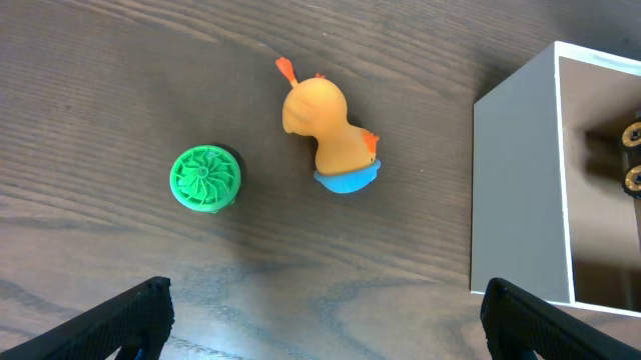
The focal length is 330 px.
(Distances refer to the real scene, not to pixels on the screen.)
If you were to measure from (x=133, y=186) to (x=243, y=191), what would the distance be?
87 millimetres

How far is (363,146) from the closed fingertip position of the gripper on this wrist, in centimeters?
16.8

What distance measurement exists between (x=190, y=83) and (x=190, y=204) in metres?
0.117

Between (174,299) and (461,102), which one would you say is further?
(461,102)

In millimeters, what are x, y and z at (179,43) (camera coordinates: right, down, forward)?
(-131, -126, 297)

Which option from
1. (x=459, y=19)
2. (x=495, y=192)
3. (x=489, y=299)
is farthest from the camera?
(x=459, y=19)

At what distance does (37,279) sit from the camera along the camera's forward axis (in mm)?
233

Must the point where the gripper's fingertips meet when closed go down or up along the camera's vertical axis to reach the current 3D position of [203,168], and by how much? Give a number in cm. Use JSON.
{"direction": "up", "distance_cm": 4.3}

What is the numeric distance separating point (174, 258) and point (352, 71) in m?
0.231

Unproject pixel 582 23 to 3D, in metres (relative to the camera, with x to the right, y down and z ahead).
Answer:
(0.314, -0.190, 0.389)

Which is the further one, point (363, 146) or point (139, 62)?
point (139, 62)

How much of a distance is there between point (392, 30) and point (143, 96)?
250mm

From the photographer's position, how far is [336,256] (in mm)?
273

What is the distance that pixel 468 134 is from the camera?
0.324 metres

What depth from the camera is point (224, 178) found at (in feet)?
0.811

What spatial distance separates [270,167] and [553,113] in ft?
0.707

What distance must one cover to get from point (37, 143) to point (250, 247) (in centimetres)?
18.8

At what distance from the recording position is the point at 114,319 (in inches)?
2.83

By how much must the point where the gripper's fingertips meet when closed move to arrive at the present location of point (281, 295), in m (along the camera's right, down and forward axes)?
(-0.031, 0.058, 0.163)

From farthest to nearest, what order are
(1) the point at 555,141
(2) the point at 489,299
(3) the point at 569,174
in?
(3) the point at 569,174 > (1) the point at 555,141 > (2) the point at 489,299

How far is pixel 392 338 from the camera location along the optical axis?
0.264 m

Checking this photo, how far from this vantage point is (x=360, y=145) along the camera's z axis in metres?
0.249

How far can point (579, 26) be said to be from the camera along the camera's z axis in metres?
0.387

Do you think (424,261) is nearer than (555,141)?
No

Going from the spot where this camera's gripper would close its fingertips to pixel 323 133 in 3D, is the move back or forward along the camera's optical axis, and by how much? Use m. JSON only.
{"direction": "forward", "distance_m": 0.159}

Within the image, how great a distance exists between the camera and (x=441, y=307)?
27.7 cm

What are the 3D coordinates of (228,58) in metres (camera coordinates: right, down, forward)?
(-0.087, -0.113, 0.301)
